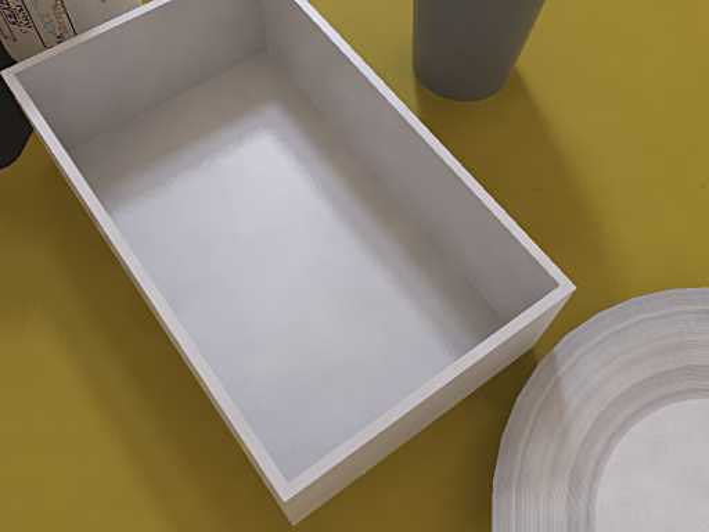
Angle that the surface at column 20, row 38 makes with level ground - 90 deg
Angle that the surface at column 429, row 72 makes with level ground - 85 deg
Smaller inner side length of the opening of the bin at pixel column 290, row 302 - 10.6 centimeters
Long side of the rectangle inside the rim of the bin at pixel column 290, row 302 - 18.0 centimeters
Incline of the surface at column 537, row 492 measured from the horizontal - 22 deg
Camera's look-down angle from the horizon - 64 deg
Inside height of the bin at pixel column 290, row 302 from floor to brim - 5.2 centimeters
